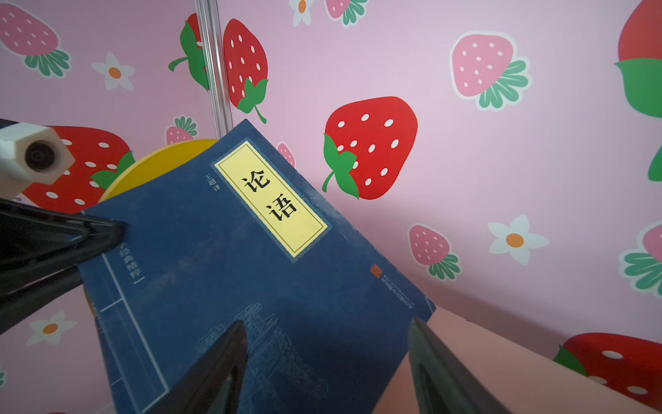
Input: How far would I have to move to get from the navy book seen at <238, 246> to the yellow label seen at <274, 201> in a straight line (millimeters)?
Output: ~36 mm
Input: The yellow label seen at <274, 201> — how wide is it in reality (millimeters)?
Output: ~30 mm
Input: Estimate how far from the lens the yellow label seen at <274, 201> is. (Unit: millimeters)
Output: ~161 mm
